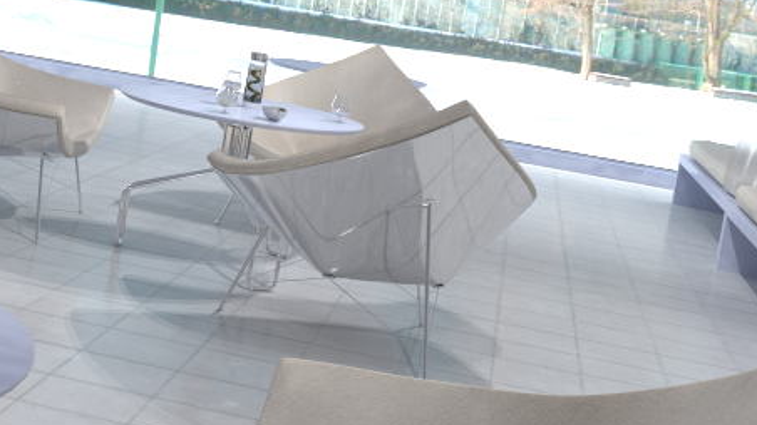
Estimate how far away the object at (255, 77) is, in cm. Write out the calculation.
Endpoints: (259, 51), (251, 103)
True size ≈ 17.4 cm
Size in pixels = sqrt((259 - 251)^2 + (103 - 51)^2) = 53 px
Focal length ≈ 1490 px
Depth = focal length * true size / size in pixels = 1490 * 17.4 / 53 = 489.2 cm
